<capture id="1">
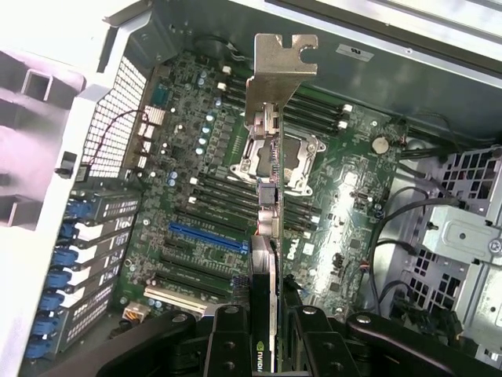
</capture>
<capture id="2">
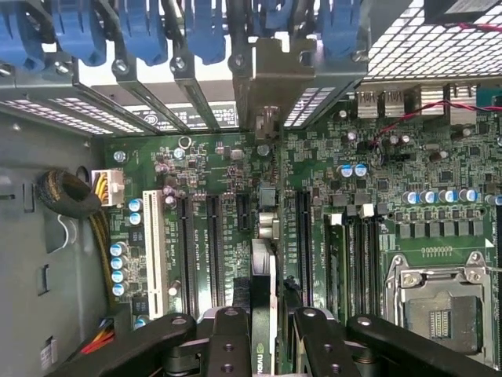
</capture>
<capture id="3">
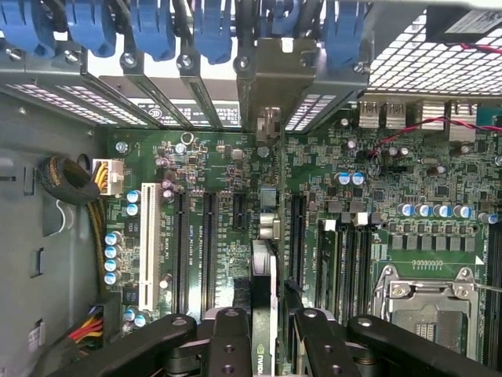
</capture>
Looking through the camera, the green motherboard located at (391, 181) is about 21.8 centimetres away.
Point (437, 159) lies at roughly 21.8 centimetres from the camera.
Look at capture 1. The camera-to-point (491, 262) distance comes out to 29.7 centimetres.
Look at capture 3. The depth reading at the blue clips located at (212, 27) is 9.5 centimetres.
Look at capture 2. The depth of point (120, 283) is 21.1 centimetres.
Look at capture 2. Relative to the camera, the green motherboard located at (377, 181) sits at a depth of 21.6 centimetres.
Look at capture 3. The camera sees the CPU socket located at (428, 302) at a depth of 21.7 centimetres.
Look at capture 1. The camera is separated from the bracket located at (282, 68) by 11.5 centimetres.
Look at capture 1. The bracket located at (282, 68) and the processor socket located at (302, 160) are 26.0 centimetres apart.
